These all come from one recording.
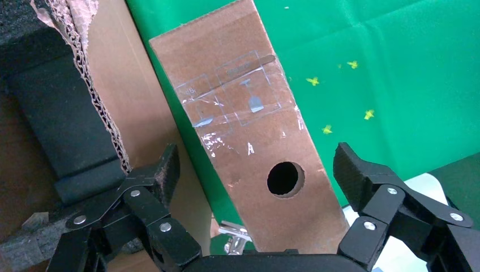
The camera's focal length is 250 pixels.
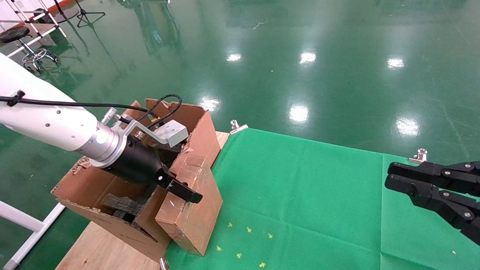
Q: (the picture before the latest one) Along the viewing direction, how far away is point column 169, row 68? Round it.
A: 13 cm
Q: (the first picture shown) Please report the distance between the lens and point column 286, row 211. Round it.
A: 14 cm
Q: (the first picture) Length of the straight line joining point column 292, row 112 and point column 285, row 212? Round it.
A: 6 cm
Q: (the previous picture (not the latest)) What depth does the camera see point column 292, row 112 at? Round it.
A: 13 cm
